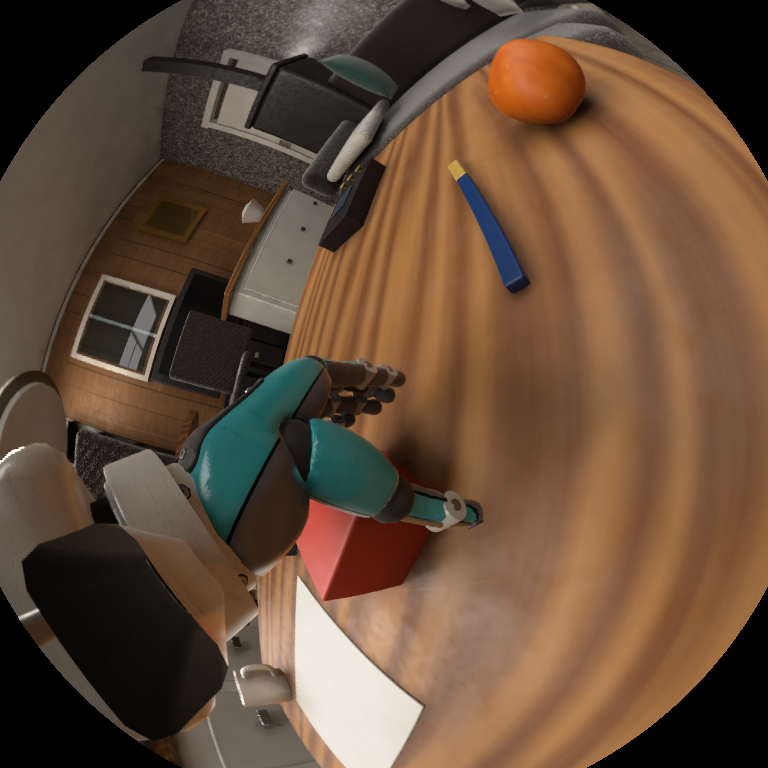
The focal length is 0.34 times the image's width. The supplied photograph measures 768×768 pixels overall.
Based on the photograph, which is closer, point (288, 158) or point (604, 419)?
point (604, 419)

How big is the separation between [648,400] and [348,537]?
0.432ft

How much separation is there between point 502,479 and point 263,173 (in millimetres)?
4122

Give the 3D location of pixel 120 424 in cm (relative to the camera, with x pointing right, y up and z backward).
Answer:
(-264.8, -40.7, -165.1)

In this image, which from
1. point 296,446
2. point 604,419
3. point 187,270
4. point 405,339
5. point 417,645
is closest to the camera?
point 296,446

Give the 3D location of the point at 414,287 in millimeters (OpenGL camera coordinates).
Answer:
(25, 78, -200)

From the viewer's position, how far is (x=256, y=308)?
1750mm

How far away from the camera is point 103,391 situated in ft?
5.089

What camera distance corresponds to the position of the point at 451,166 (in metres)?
0.180

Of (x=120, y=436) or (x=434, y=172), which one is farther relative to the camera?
(x=120, y=436)

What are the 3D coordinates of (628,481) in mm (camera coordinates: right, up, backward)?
(88, -35, -60)

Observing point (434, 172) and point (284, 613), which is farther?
point (284, 613)

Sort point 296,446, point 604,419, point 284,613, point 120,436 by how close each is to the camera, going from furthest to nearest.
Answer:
1. point 120,436
2. point 284,613
3. point 604,419
4. point 296,446

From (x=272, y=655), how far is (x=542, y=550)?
23.45 inches

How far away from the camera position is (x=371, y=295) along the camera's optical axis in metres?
0.259

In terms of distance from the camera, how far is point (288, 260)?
5.788 feet

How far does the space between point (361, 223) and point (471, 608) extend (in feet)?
1.464

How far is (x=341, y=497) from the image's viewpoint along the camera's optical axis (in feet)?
0.185

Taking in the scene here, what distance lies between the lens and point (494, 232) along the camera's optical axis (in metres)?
0.128

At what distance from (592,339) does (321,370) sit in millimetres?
109

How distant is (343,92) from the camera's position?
107.6cm

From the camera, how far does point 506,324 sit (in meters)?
0.124

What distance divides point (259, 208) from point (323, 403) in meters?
2.562
